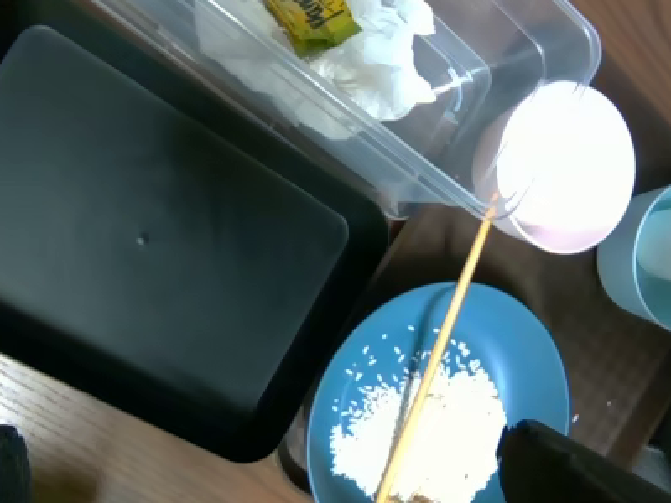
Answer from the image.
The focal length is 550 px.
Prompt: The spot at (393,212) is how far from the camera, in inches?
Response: It's about 16.0 inches away.

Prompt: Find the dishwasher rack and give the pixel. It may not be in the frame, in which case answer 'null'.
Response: null

